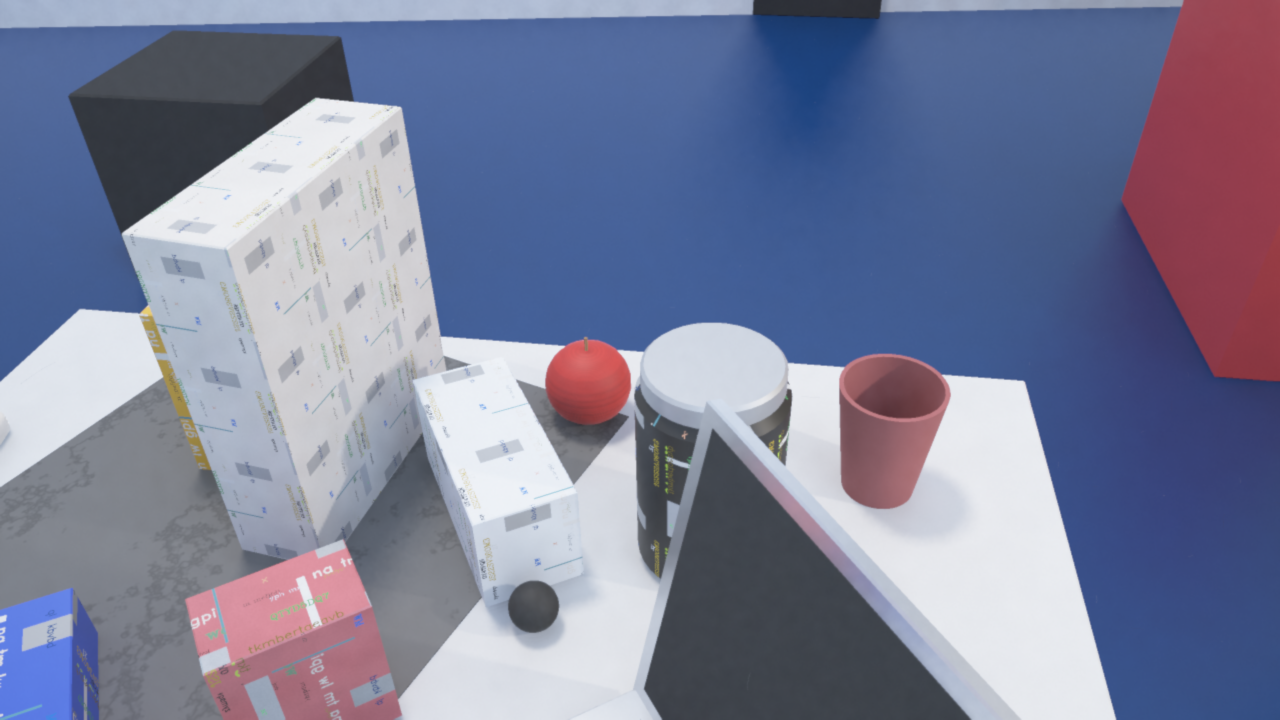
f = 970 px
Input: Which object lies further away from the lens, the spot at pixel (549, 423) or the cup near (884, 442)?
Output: The spot at pixel (549, 423).
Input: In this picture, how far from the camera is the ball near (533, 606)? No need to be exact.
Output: 54cm.
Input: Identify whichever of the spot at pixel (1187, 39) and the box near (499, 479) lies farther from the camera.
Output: The spot at pixel (1187, 39).
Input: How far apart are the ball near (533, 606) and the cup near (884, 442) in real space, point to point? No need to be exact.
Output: 23cm.
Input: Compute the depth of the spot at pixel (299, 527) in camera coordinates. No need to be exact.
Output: 57cm.
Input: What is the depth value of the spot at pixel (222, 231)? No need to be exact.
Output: 47cm.
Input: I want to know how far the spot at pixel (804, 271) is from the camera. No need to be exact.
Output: 199cm.
